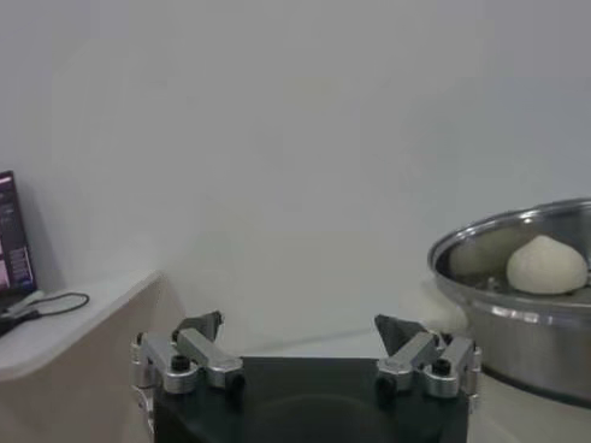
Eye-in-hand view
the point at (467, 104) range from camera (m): 0.65
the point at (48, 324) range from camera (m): 0.55
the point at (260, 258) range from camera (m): 0.75
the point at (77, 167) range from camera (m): 0.76
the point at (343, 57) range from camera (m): 0.67
